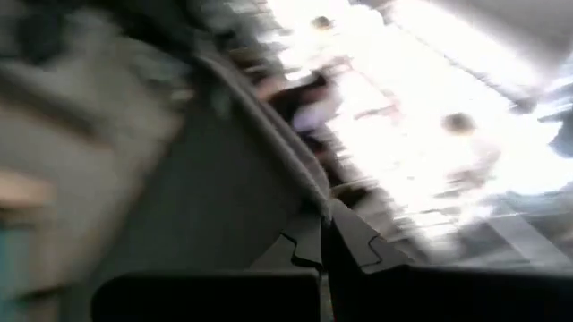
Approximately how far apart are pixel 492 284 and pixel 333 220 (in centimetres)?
5.1

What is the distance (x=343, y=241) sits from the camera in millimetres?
72

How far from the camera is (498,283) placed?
0.114 ft

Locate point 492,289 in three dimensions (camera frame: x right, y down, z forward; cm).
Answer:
(2.5, 1.5, 3.5)

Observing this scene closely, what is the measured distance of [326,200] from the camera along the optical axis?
0.318 feet

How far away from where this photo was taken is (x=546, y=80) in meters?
2.349

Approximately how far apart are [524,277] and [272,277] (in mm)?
30

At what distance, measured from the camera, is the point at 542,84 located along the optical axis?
2366 mm

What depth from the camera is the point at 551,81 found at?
91.78 inches

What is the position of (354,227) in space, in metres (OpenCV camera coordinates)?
(0.018, 0.018, 0.079)

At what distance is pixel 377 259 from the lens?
62 millimetres

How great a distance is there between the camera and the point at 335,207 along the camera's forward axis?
3.71 inches

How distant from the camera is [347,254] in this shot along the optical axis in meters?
0.068

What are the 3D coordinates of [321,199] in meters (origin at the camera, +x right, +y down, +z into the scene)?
(0.011, 0.013, 0.099)
